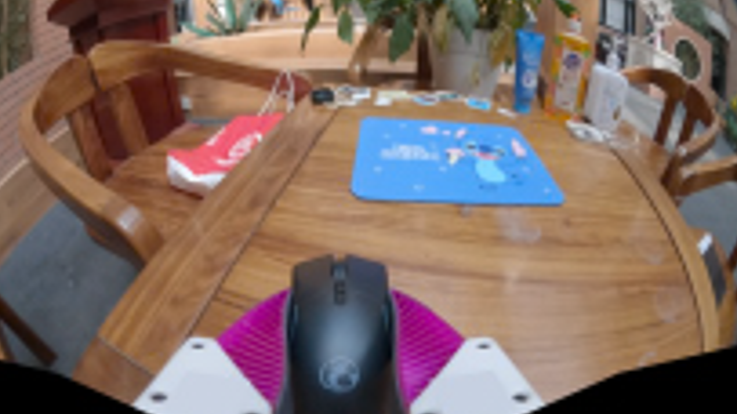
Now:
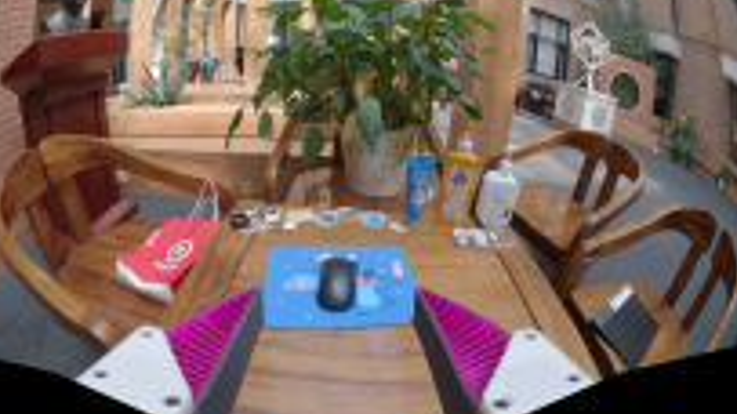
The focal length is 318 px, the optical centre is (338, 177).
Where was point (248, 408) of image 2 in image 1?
hidden
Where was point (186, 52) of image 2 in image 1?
out of view
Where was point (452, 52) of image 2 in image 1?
out of view
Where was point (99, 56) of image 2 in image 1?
out of view
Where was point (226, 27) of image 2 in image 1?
out of view
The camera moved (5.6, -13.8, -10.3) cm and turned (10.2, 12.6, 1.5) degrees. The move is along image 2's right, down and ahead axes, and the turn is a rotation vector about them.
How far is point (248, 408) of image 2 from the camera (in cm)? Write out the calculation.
Same point in image 1: hidden, so can't triangulate
Depth ≈ 28.9 cm
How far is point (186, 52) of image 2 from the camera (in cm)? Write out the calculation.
Same point in image 1: out of view, so can't triangulate
Depth ≈ 537.1 cm
